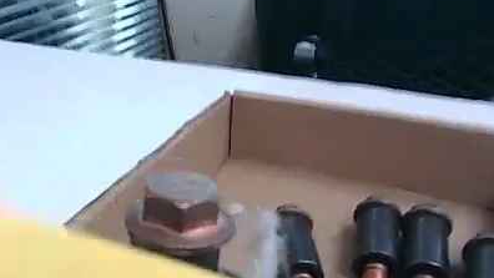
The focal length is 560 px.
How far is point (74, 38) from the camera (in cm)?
100.9
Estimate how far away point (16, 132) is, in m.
0.398
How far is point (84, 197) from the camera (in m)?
0.315
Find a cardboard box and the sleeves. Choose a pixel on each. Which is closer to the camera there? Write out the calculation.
Cardboard box: pixel (377, 143), depth ≈ 27.6 cm
Sleeves: pixel (377, 227), depth ≈ 23.0 cm
Compare the depths: 23.0 < 27.6
Answer: sleeves
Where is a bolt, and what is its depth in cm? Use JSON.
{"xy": [180, 218], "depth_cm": 10.4}
